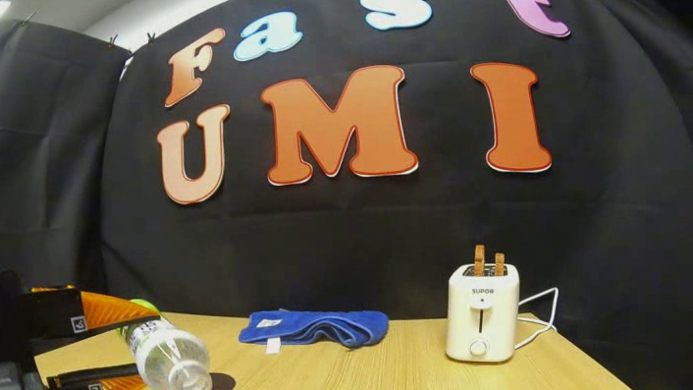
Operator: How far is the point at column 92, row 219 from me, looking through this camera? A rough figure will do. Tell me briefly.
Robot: 938mm or so.
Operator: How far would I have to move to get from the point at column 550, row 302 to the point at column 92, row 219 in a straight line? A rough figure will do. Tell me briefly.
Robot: Around 1505mm.
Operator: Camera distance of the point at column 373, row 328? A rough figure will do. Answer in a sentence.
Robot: Its depth is about 595mm.
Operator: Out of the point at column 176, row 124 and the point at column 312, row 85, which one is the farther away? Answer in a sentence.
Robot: The farther one is the point at column 176, row 124.
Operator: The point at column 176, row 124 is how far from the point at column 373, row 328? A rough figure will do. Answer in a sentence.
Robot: The distance is about 921mm.
